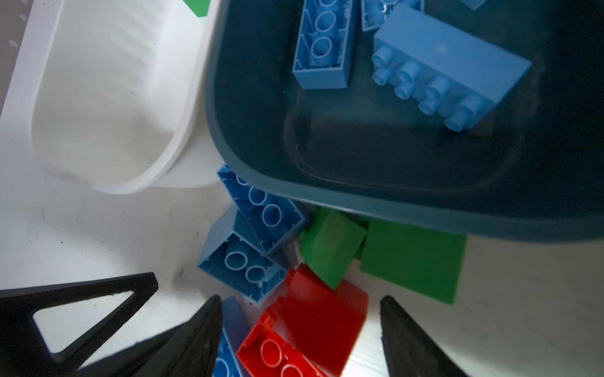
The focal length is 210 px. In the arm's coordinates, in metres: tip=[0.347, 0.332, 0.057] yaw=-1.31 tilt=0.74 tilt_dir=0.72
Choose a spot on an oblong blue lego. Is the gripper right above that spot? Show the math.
Oblong blue lego: at (328, 22)
Going straight down, the gripper lands at: (307, 298)
Offset right in the image ≈ 0.014 m
Offset up in the image ≈ 0.152 m
Image right, in the arm's axes = (cos(yaw), sin(yaw)) = (cos(-1.31), sin(-1.31)) = (0.258, -0.966)
Image up, in the arm's axes = (-sin(yaw), cos(yaw)) = (0.966, 0.258)
Move = offset right × image right + offset up × image up = 0.014 × (0.258, -0.966) + 0.152 × (0.966, 0.258) = (0.150, 0.026) m
Target = tip + move = (0.347, 0.332) + (0.150, 0.026) = (0.497, 0.358) m
Length of the move = √(0.150² + 0.026²) = 0.152 m
Lined up (within 0.02 m)? 0.152 ≥ 0.02, so no
